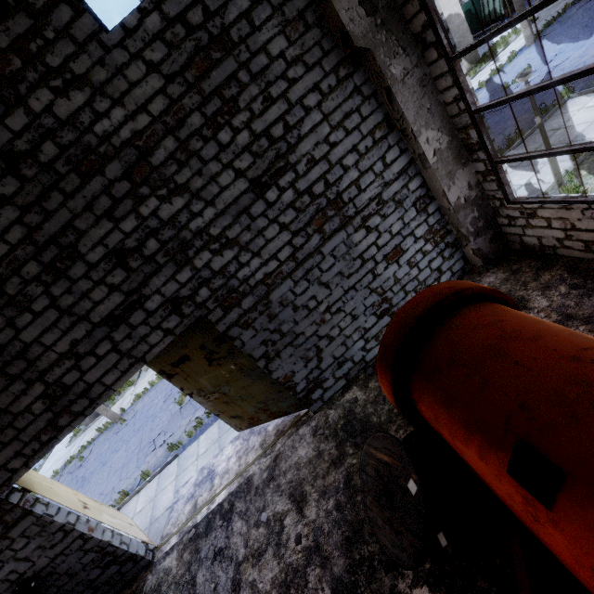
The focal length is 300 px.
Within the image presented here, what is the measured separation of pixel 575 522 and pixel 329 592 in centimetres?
402

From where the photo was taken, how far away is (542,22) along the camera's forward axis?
20969mm

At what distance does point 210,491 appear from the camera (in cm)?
818

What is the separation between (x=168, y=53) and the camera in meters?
4.73

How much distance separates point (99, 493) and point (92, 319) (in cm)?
1242

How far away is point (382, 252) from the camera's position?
6.76m

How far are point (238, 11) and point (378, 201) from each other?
159 inches

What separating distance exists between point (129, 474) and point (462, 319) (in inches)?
581

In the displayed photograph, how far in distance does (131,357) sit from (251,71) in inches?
225

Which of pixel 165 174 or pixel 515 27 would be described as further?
pixel 515 27

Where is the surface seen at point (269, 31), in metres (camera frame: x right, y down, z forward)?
(-0.46, -4.47, 5.00)

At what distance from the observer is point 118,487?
41.0 ft

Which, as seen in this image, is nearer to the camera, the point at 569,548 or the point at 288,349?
the point at 569,548

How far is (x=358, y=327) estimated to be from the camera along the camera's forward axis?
7.16 meters

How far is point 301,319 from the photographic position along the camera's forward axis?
6.69m

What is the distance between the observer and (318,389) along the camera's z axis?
24.2 feet

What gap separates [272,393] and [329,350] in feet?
6.41

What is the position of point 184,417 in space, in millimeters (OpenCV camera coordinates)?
(-5004, 5334, 13180)

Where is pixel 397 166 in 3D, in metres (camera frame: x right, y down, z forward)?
(2.12, -2.75, 6.27)

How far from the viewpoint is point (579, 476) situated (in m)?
2.33

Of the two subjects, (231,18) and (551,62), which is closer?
(231,18)

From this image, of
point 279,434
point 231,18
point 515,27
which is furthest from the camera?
point 515,27

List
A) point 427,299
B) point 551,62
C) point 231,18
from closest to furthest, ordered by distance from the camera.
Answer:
1. point 427,299
2. point 231,18
3. point 551,62
